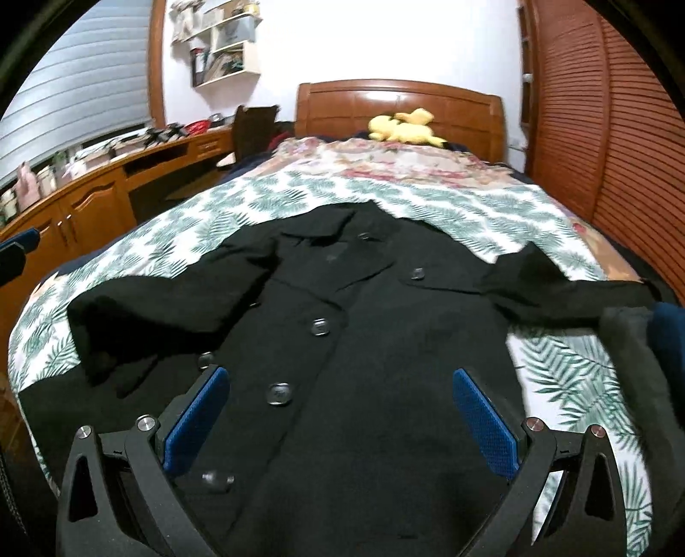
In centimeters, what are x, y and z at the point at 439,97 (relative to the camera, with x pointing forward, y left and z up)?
(137.8, -63.8, 131.9)

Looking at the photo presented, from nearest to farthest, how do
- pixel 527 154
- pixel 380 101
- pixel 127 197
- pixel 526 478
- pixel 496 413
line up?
pixel 526 478 < pixel 496 413 < pixel 127 197 < pixel 527 154 < pixel 380 101

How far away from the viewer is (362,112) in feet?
5.064

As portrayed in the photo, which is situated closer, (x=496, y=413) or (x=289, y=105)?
(x=496, y=413)

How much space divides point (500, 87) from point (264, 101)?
5.934 feet

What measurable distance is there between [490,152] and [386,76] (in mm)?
905

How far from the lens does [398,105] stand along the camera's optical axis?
1.463 metres

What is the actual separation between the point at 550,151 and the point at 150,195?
2.092 m

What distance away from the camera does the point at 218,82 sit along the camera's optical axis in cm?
143.6

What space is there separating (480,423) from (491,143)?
198.0 centimetres

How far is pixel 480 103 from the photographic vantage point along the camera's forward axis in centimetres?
132.5

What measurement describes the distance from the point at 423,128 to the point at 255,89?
138.3 cm

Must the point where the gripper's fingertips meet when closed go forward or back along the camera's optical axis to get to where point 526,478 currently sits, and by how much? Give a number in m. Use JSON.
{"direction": "back", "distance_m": 0.087}

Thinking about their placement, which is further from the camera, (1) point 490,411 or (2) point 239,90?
(2) point 239,90

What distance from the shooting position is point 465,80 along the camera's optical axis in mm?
1280

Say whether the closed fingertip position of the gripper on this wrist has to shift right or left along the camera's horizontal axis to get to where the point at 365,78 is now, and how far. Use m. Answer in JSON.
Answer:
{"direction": "right", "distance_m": 0.141}

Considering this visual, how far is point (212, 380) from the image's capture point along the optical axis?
92mm

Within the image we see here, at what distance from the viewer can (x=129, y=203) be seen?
87.2 cm

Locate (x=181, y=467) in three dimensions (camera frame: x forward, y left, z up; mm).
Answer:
(58, 52, -56)

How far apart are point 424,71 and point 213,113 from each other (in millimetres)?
1727

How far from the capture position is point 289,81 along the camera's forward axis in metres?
1.538

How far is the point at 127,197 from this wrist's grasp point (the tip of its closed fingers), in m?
1.312

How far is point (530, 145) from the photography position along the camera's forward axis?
1140mm

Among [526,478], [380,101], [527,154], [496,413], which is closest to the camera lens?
[526,478]

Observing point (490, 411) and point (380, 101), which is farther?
point (380, 101)

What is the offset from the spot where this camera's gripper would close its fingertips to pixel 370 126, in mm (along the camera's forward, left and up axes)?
(1351, -159, 1100)

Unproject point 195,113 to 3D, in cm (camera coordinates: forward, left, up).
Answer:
(147.3, 116.6, 138.3)
